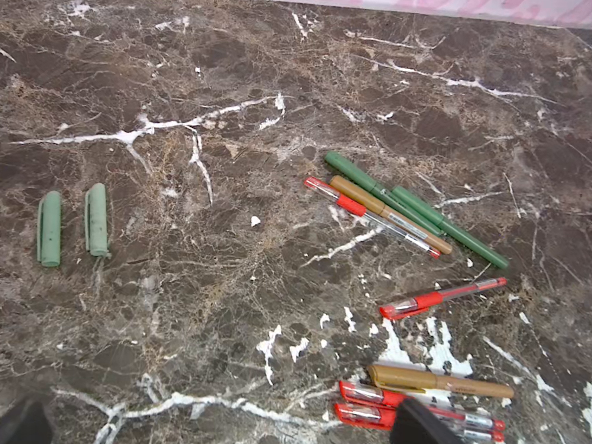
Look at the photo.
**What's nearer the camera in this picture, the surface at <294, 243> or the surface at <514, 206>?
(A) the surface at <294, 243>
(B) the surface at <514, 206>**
A

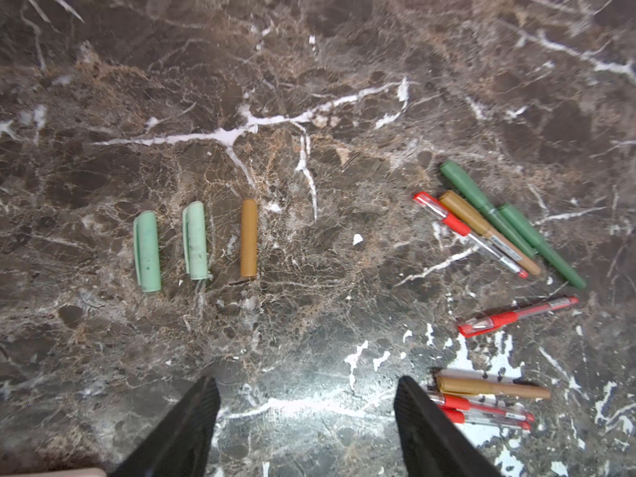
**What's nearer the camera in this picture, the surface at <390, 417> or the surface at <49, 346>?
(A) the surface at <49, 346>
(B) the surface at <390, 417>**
A

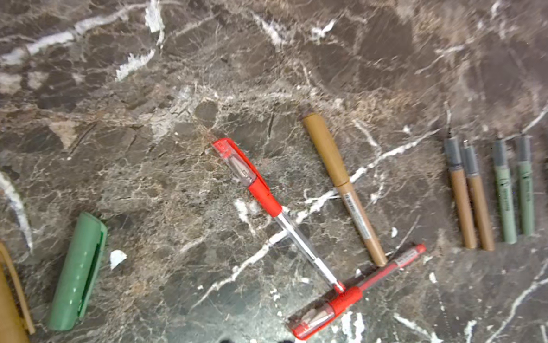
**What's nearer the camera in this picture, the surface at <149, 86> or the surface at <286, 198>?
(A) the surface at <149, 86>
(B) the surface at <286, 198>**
A

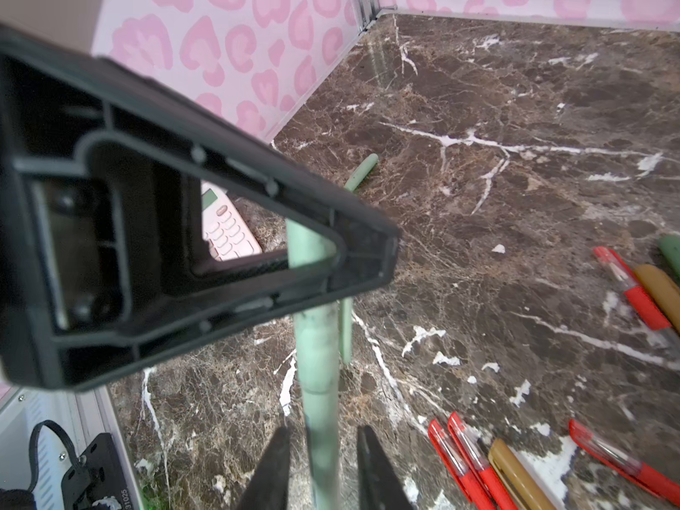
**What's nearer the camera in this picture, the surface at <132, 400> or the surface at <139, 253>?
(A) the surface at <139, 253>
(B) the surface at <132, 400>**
A

